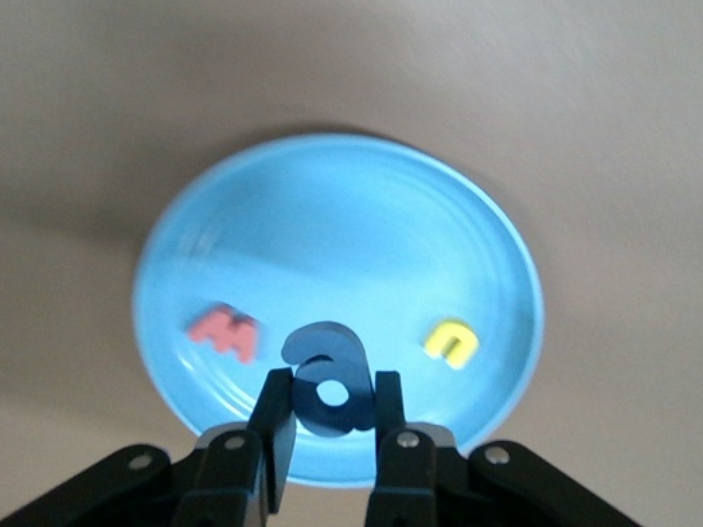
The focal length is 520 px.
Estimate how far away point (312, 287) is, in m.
0.266
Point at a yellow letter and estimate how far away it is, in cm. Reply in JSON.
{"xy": [449, 343], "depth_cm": 27.4}
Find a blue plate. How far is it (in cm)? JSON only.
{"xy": [340, 231], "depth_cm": 25.6}
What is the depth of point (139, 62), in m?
0.232
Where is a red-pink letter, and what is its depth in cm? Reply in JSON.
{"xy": [225, 332], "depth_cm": 26.8}
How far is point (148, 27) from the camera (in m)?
0.227
